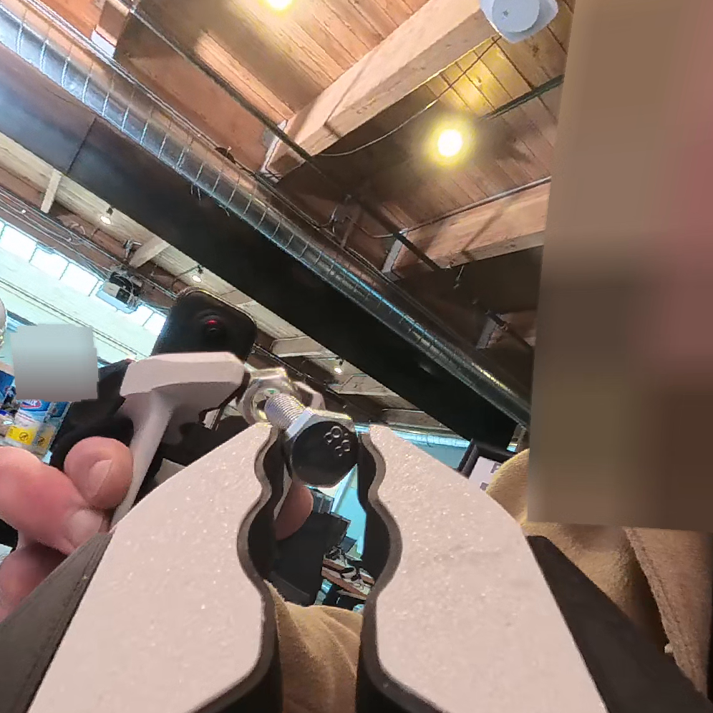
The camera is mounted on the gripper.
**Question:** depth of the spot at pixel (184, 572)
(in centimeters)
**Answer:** 7.9 cm

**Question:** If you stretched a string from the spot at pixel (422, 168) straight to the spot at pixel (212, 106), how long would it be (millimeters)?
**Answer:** 1496 mm

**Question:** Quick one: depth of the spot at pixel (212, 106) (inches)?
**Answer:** 171.5 in

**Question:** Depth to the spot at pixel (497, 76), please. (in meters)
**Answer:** 3.437 m

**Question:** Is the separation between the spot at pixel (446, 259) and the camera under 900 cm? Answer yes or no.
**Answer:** Yes

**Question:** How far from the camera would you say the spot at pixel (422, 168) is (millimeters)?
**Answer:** 4293 mm

